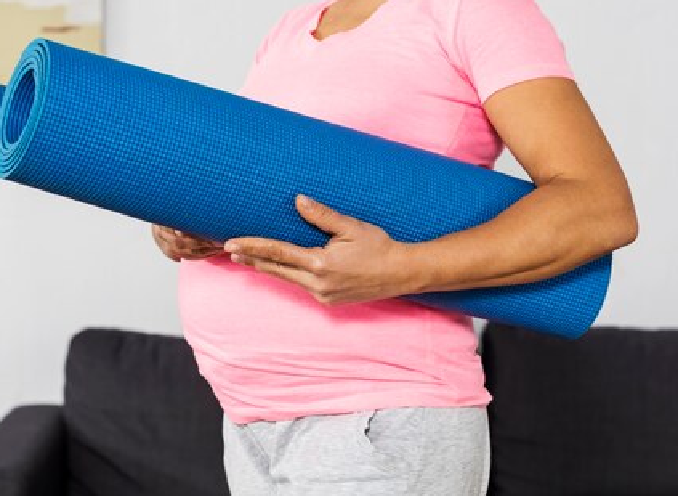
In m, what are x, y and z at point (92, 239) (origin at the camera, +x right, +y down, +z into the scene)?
(-0.59, -0.02, 3.09)

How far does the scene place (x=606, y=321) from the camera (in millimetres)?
3241

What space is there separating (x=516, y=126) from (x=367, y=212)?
15cm

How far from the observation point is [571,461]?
2815 mm

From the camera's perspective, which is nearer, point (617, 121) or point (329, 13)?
point (329, 13)

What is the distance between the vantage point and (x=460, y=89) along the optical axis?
3.99ft

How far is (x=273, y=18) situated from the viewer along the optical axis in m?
3.09

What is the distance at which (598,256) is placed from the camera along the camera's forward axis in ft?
3.85

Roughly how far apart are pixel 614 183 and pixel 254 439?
0.43 metres

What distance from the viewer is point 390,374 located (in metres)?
1.19

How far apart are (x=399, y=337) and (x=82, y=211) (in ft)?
6.54

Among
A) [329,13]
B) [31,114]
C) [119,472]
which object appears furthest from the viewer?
[119,472]

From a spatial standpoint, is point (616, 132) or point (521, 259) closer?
point (521, 259)

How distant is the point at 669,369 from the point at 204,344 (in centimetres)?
180

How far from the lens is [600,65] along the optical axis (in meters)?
3.14

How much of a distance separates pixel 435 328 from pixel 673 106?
211cm

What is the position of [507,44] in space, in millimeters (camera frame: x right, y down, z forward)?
(147, -179, 1152)

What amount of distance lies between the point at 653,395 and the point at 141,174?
78.2 inches

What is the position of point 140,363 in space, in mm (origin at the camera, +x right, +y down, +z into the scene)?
(-438, 255, 2861)

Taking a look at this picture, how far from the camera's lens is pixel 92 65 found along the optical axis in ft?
3.57

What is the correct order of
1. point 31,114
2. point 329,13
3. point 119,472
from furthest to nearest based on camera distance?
point 119,472
point 329,13
point 31,114

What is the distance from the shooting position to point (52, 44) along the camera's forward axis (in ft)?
3.60
